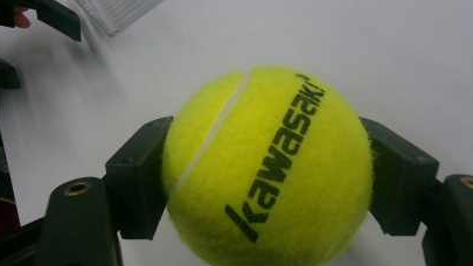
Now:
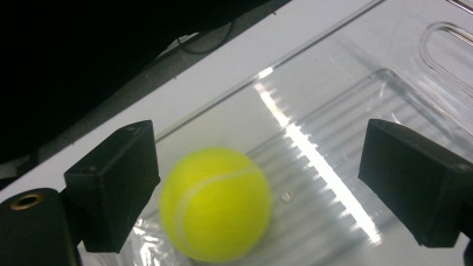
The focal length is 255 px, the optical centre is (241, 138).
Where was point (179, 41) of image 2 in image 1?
out of view
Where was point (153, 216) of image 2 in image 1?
out of view
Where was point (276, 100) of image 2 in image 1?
out of view
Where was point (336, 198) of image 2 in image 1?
out of view
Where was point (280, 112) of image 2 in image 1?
out of view
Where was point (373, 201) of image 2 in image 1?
out of view
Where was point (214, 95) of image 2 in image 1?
out of view
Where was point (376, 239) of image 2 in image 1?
out of view
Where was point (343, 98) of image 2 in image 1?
out of view
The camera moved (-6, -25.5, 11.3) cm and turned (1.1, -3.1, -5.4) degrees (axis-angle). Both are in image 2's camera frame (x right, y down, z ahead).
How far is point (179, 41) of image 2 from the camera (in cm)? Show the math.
In image 1: out of view, so can't triangulate
Depth ≈ 108.6 cm
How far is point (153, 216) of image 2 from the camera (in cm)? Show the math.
In image 1: out of view, so can't triangulate
Depth ≈ 20.4 cm
